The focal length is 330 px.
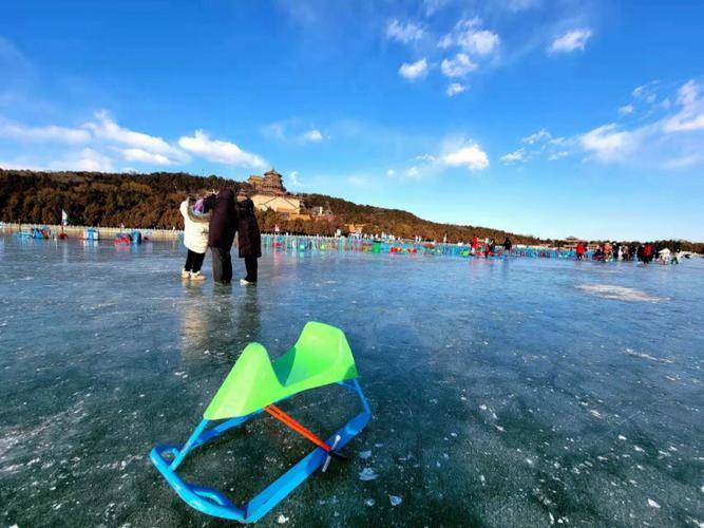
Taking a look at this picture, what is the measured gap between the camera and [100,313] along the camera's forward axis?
4.67 m

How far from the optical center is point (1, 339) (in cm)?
346

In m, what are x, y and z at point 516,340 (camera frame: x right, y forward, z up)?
(2.14, 4.25, -1.00)

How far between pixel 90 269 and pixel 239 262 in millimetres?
5124

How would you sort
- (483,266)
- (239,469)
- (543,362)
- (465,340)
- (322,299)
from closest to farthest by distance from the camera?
(239,469), (543,362), (465,340), (322,299), (483,266)

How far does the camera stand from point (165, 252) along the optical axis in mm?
17047

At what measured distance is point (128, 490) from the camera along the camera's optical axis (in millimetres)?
1574

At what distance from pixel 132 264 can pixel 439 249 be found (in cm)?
3414

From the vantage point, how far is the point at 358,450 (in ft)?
6.38

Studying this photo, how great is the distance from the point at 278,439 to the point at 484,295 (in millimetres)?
6851

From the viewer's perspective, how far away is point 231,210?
23.3 ft

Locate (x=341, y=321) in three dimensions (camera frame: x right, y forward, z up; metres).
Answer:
(-0.16, 4.84, -0.85)

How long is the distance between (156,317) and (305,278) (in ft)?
16.5

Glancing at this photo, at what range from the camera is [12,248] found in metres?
15.9

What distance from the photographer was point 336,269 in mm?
12203

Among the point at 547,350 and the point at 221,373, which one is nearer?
the point at 221,373

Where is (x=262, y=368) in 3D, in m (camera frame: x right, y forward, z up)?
(-0.42, 1.53, -0.49)

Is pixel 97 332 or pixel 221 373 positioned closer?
pixel 221 373

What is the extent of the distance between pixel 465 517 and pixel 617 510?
0.77 metres

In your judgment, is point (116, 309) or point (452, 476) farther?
point (116, 309)

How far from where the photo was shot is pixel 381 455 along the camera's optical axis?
190cm

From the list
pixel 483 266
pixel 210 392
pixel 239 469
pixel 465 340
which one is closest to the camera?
pixel 239 469

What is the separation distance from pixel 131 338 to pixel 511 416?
387 centimetres
